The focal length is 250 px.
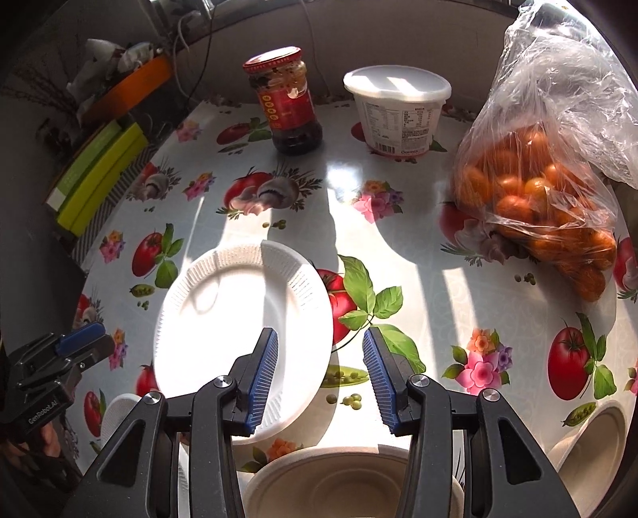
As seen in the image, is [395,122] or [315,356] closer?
[315,356]

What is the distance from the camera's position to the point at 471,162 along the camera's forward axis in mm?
169

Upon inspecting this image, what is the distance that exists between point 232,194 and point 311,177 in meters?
0.100

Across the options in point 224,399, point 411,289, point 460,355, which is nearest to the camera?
point 224,399

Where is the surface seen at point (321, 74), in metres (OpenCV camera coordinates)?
(0.007, -0.363, 0.347)

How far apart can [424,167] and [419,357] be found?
20.1cm

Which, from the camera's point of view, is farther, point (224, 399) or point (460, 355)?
point (460, 355)

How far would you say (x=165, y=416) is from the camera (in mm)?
58

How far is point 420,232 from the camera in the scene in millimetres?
204

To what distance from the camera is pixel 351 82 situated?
0.658ft

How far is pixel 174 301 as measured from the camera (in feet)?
0.696

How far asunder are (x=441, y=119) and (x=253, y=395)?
396 mm

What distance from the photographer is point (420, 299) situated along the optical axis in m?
0.178

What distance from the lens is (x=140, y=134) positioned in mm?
381

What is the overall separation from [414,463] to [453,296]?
0.156 metres

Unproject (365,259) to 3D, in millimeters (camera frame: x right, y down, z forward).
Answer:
(40, -9, 203)

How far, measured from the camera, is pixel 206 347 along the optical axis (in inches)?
7.72

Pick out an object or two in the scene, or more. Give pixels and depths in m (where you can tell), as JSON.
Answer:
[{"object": "red-lidded sauce jar", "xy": [287, 104], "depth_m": 0.222}, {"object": "beige bowl", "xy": [343, 482]}, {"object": "large plate", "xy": [239, 319], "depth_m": 0.201}, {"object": "white lidded tub", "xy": [399, 112], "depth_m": 0.192}]
